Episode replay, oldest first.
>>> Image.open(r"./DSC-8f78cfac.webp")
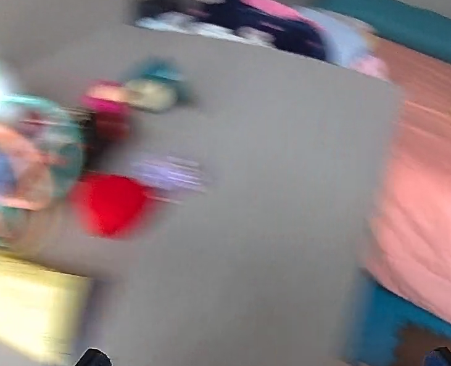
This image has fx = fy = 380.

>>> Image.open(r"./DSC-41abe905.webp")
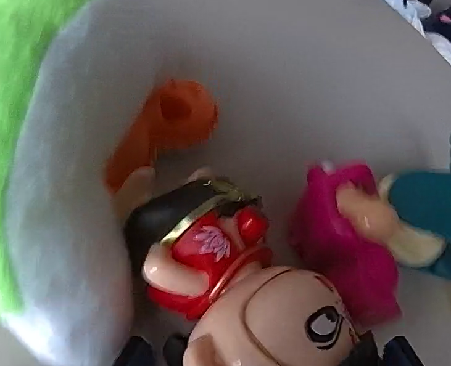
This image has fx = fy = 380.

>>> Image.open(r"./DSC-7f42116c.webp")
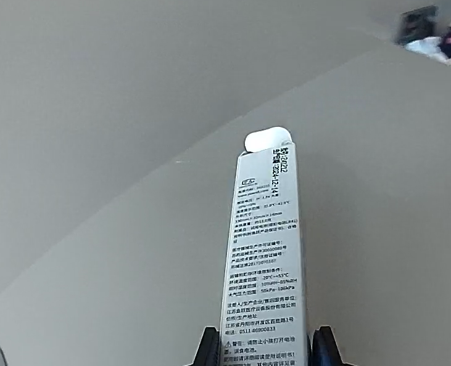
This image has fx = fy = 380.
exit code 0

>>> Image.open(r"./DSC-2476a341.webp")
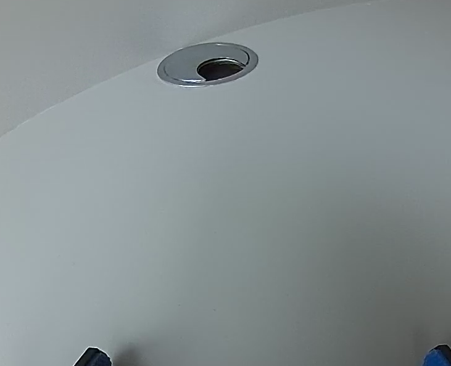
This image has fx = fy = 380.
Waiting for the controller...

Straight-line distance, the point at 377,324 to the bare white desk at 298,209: 2 in.
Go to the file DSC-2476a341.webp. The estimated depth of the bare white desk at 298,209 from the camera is 6 in.
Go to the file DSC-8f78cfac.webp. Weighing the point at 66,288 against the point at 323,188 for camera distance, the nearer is the point at 66,288.
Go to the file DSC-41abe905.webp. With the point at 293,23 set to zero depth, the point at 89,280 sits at -7 in.
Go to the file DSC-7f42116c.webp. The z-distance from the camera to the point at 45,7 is 8 in.
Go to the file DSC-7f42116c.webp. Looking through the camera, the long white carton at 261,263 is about 5 in away.
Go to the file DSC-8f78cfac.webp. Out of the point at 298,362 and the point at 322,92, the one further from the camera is the point at 322,92.
